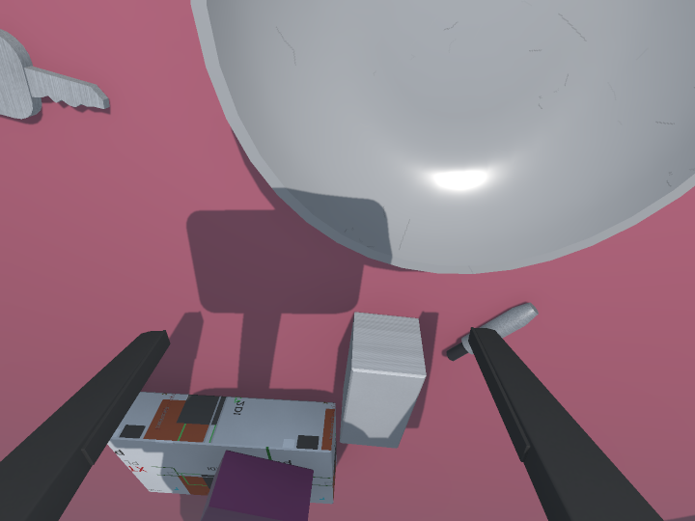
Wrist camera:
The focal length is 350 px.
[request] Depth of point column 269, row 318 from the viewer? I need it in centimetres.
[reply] About 16.4cm from the camera.
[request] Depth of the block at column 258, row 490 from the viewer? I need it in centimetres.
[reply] About 18.0cm from the camera.
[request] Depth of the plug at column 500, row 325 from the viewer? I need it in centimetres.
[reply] About 14.9cm from the camera.
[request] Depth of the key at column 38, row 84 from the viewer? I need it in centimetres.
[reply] About 10.2cm from the camera.
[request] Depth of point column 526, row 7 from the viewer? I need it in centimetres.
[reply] About 8.4cm from the camera.
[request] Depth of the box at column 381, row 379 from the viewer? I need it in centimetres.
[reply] About 13.6cm from the camera.
